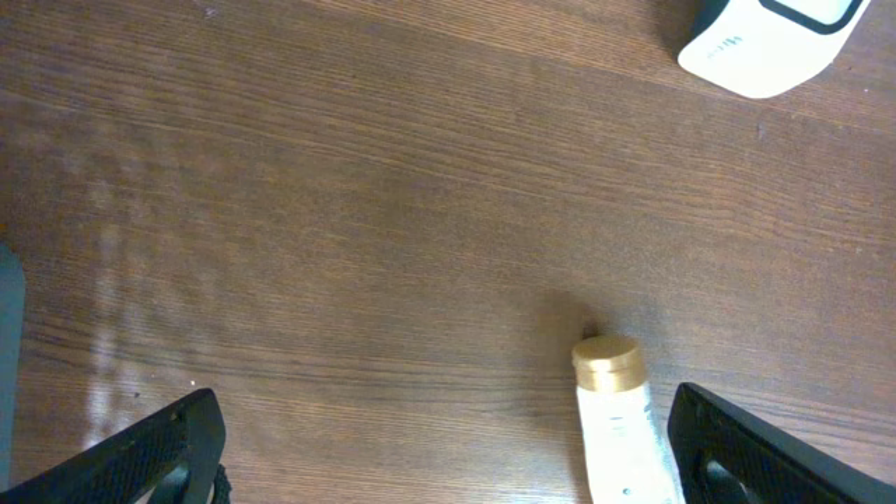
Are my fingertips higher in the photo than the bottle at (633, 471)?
yes
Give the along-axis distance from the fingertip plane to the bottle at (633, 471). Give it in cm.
about 16.5 centimetres
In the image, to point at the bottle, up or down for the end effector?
down
